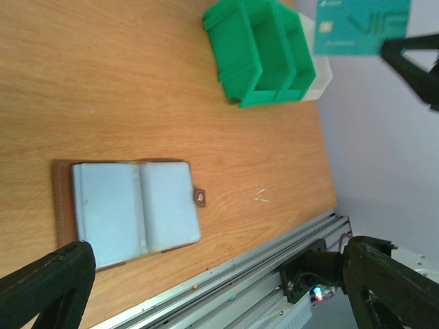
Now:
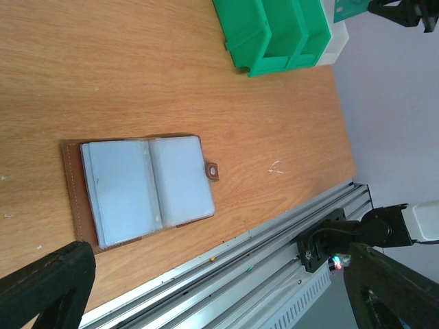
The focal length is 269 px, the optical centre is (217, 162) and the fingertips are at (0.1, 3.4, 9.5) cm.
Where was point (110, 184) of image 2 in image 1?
[98, 206]
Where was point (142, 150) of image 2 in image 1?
[132, 173]
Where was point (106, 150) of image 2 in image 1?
[97, 172]
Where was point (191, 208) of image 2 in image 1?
[177, 234]
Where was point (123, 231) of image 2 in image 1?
[108, 255]
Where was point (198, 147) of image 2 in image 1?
[187, 173]
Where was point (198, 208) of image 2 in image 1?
[184, 233]
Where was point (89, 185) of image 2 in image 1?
[77, 206]
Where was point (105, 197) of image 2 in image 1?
[92, 219]
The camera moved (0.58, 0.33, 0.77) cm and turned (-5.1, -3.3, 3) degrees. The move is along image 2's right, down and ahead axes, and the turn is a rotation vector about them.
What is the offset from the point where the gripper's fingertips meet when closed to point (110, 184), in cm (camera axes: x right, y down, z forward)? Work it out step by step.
Match in image 1: (98, 206)
Lens distortion: small
With the camera's turn undone = (98, 206) rotated by (5.1, 3.3, -3) degrees = (119, 187)
Shift in x = 119 - 110 = 9 px, too small to triangulate
Depth by eye ≈ 24.8 cm
Right of the camera = (x - centre x) × depth / focal length = (110 - 217) × 24.8 / 269 = -9.9 cm
Down from the camera = (y - centre y) × depth / focal length = (184 - 162) × 24.8 / 269 = 2.0 cm
Offset = (right, down, depth) - fingertips = (-9.9, 2.0, 24.8) - (0.1, 3.4, 9.5) = (-10.0, -1.4, 15.3) cm
Between the fingers? no
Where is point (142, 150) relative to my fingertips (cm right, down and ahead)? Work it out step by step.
Match in image 1: (132, 173)
Lens distortion: small
With the camera's turn undone = (132, 173) rotated by (5.1, 3.3, -3) degrees = (149, 153)
Shift in x = 149 - 142 = 7 px, too small to triangulate
Depth by eye ≈ 28.0 cm
Right of the camera = (x - centre x) × depth / focal length = (142 - 217) × 28.0 / 269 = -7.8 cm
Down from the camera = (y - centre y) × depth / focal length = (150 - 162) × 28.0 / 269 = -1.2 cm
Offset = (right, down, depth) - fingertips = (-7.8, -1.2, 28.0) - (0.1, 3.4, 9.5) = (-7.9, -4.6, 18.5) cm
Between the fingers? no
